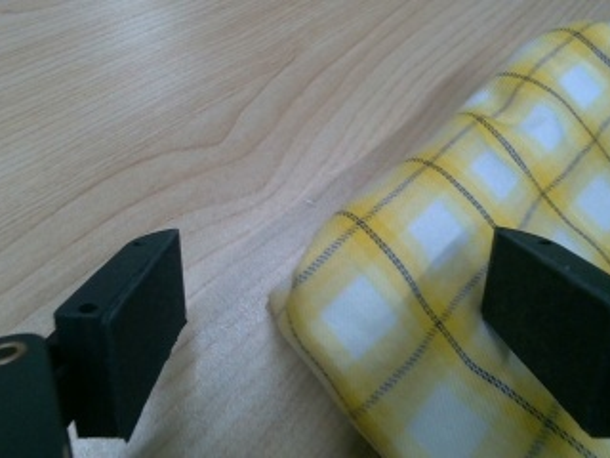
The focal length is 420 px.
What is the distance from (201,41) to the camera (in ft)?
0.577

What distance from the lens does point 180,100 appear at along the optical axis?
0.516ft

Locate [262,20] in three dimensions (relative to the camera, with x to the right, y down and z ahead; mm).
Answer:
(-20, -96, 189)

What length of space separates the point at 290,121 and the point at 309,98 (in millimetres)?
16

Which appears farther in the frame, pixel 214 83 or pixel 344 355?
pixel 214 83

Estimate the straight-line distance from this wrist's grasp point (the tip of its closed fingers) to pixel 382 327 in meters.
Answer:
0.028

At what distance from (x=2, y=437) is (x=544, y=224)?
0.370 ft

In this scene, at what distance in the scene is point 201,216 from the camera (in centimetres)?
13.4

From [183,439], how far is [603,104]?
166 mm

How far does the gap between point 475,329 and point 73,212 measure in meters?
0.118

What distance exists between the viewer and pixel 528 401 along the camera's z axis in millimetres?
83

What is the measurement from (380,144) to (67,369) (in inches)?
5.22

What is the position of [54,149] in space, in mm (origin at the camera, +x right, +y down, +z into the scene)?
(-85, -27, 137)

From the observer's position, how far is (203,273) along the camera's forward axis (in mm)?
125

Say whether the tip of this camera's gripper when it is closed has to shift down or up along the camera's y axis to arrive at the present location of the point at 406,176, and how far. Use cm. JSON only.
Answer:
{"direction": "up", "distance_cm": 2.1}

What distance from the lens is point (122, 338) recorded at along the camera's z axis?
0.065 meters

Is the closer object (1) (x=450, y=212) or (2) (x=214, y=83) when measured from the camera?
(1) (x=450, y=212)

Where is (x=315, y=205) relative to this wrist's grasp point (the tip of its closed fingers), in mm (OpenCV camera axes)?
(-2, -16, 30)

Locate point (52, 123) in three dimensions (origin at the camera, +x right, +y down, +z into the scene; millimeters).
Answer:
(-89, -37, 142)

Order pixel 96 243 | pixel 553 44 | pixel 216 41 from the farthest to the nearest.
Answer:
pixel 216 41, pixel 553 44, pixel 96 243

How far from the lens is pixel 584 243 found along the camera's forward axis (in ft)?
0.353

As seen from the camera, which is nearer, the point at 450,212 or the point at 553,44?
the point at 450,212

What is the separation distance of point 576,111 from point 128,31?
6.80 inches

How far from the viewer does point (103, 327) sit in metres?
0.060

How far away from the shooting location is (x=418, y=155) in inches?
4.59

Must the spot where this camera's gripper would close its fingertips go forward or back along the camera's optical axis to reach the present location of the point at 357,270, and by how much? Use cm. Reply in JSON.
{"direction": "back", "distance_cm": 2.0}

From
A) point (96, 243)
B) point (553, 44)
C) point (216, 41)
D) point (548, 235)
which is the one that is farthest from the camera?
point (216, 41)
